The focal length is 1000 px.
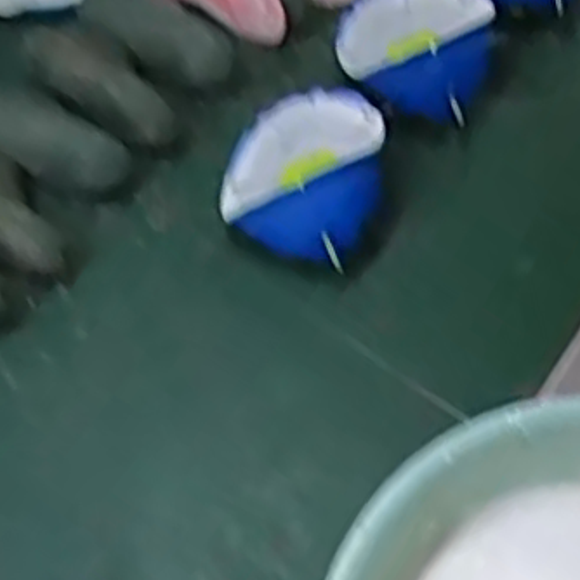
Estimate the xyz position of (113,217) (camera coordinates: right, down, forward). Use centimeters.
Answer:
(-13.3, -5.4, 77.6)

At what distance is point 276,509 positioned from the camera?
0.661 m

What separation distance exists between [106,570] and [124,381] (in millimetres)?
135

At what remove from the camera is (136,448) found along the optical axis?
0.686 m

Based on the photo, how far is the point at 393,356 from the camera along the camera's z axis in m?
0.717

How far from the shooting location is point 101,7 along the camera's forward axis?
0.834 metres

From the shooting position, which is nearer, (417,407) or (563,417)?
(563,417)

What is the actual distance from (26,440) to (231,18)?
1.296ft

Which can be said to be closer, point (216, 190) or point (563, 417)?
point (563, 417)

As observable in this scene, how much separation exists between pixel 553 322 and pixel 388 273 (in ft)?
0.423

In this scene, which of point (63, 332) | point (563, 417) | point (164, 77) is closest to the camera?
point (563, 417)

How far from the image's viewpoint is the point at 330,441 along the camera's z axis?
68.7 centimetres

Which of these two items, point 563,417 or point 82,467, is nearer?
point 563,417

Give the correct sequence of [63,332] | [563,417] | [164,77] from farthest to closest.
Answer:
1. [164,77]
2. [63,332]
3. [563,417]

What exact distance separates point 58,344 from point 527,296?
0.346 m

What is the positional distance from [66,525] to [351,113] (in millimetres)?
363

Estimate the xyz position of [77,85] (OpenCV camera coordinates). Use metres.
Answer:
(-0.162, -0.156, 0.790)

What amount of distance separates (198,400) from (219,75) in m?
0.274

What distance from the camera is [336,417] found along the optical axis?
0.697 m

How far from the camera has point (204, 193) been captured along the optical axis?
79.1cm

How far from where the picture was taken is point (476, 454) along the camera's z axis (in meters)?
0.528

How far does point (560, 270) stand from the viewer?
0.756 meters

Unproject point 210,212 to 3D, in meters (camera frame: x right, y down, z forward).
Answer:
(-0.060, -0.059, 0.783)
